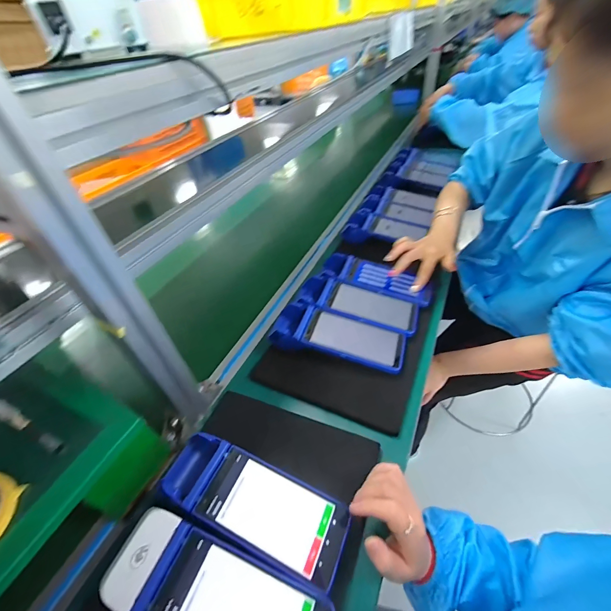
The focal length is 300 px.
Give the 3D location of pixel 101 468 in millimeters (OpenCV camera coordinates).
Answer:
(-222, 178, 332)

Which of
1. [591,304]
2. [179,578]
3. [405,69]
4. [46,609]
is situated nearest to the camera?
[179,578]

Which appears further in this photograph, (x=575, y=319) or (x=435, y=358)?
(x=435, y=358)

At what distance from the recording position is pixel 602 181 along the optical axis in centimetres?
45.9

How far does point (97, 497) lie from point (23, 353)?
0.190 metres

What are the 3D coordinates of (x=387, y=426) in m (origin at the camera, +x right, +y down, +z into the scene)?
(0.123, 0.180, 0.455)

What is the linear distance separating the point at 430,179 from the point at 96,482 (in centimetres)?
102.0

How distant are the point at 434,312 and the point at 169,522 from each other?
0.512 metres

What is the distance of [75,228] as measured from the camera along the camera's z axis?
251 millimetres

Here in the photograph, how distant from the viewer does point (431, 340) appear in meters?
0.540

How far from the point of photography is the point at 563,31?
343mm

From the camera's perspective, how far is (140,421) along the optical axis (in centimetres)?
37.2

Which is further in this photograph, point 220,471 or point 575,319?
point 575,319

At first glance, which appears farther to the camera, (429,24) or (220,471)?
(429,24)

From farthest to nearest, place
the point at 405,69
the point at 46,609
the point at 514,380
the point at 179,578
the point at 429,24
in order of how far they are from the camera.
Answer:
the point at 405,69, the point at 429,24, the point at 514,380, the point at 46,609, the point at 179,578

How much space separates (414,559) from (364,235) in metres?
0.592

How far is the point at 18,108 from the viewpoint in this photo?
7.83 inches

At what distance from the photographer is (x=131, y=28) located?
0.431 metres

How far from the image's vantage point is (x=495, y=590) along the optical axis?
29.9 centimetres

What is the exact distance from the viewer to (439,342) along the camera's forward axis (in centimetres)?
80.9

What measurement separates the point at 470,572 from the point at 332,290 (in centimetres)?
41.7

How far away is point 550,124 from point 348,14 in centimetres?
53.8

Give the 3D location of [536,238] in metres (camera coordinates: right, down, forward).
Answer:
(0.423, -0.122, 0.557)
